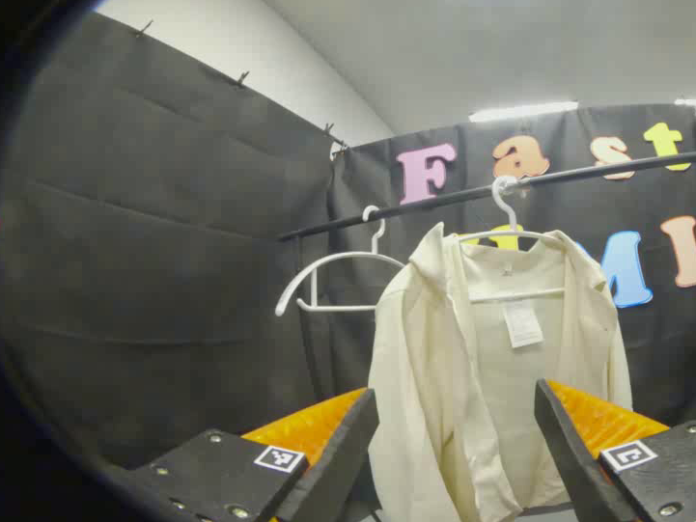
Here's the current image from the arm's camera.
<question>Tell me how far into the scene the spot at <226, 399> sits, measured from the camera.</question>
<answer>It's roughly 83cm from the lens.</answer>
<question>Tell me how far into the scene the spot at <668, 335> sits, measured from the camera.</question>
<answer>It's roughly 52cm from the lens.</answer>
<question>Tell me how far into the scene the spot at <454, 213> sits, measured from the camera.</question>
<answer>It's roughly 117cm from the lens.</answer>
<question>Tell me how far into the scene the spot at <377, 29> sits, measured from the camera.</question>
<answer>It's roughly 190cm from the lens.</answer>
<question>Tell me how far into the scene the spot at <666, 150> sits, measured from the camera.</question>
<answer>It's roughly 62cm from the lens.</answer>
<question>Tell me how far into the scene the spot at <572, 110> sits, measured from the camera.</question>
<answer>It's roughly 95cm from the lens.</answer>
